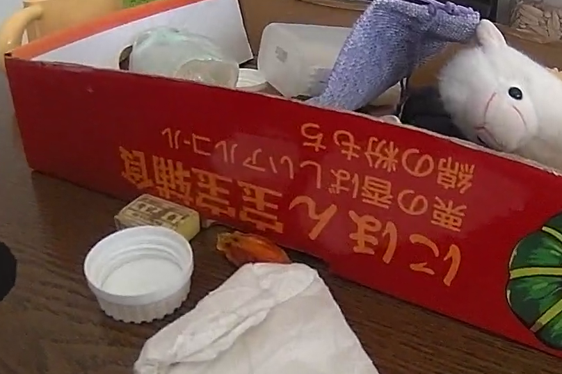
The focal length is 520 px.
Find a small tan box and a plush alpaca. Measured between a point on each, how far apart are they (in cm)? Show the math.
Small tan box: pixel (156, 214), depth ≈ 21.6 cm
Plush alpaca: pixel (537, 108), depth ≈ 19.4 cm
Difference in the image plane ≈ 16.9 cm
Depth difference = 21.6 − 19.4 = 2.2 cm
Distance = √(difference in the image plane² + depth difference²) = √(16.9² + 2.2²) = 17.0 cm
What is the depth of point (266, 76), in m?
0.33
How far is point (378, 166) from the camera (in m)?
0.16
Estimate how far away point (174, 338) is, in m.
0.14
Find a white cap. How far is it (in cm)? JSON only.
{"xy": [138, 272], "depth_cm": 18.9}
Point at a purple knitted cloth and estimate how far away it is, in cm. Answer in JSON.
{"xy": [382, 54], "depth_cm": 22.9}
